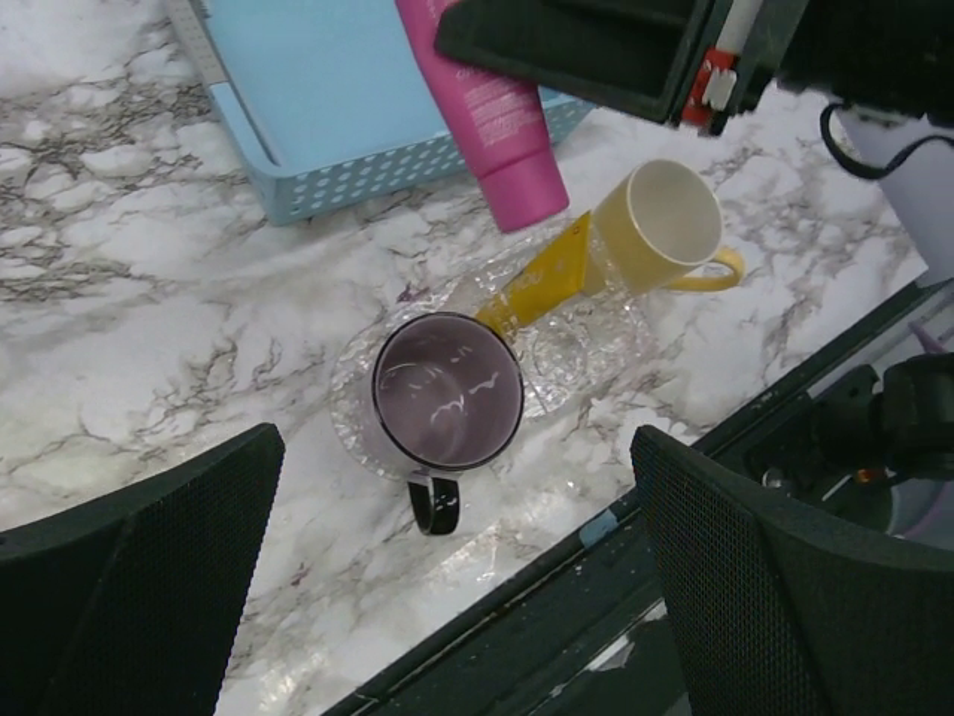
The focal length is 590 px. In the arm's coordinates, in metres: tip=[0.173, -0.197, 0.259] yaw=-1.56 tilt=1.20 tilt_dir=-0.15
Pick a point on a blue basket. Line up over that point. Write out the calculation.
Blue basket: at (316, 88)
Where the gripper would land: (328, 501)
Error right in the image ≈ -0.032 m
Error up in the image ≈ 0.301 m
Image right, in the arm's axes = (cos(yaw), sin(yaw)) = (cos(-1.56), sin(-1.56)) = (0.011, -1.000)
Image up, in the arm's axes = (-sin(yaw), cos(yaw)) = (1.000, 0.011)
Move = error right × image right + error up × image up = -0.032 × (0.011, -1.000) + 0.301 × (1.000, 0.011) = (0.301, 0.035) m
Goal = tip + move = (0.173, -0.197) + (0.301, 0.035) = (0.474, -0.162) m
Distance to move = √(0.301² + 0.035²) = 0.303 m
Already lined up (within 0.02 m)? 0.303 ≥ 0.02, so no
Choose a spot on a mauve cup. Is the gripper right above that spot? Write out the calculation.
Mauve cup: at (444, 391)
Where the gripper would land: (328, 501)
Error right in the image ≈ 0.072 m
Error up in the image ≈ 0.074 m
Image right, in the arm's axes = (cos(yaw), sin(yaw)) = (cos(-1.56), sin(-1.56)) = (0.011, -1.000)
Image up, in the arm's axes = (-sin(yaw), cos(yaw)) = (1.000, 0.011)
Move = error right × image right + error up × image up = 0.072 × (0.011, -1.000) + 0.074 × (1.000, 0.011) = (0.075, -0.071) m
Goal = tip + move = (0.173, -0.197) + (0.075, -0.071) = (0.248, -0.268) m
Distance to move = √(0.075² + (-0.071)²) = 0.103 m
Lined up (within 0.02 m)? 0.103 ≥ 0.02, so no
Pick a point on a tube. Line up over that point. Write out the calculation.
Tube: at (492, 112)
Where the gripper would land: (328, 501)
Error right in the image ≈ 0.015 m
Error up in the image ≈ 0.112 m
Image right, in the arm's axes = (cos(yaw), sin(yaw)) = (cos(-1.56), sin(-1.56)) = (0.011, -1.000)
Image up, in the arm's axes = (-sin(yaw), cos(yaw)) = (1.000, 0.011)
Move = error right × image right + error up × image up = 0.015 × (0.011, -1.000) + 0.112 × (1.000, 0.011) = (0.112, -0.014) m
Goal = tip + move = (0.173, -0.197) + (0.112, -0.014) = (0.285, -0.211) m
Distance to move = √(0.112² + (-0.014)²) = 0.113 m
Already lined up (within 0.02 m)? 0.113 ≥ 0.02, so no
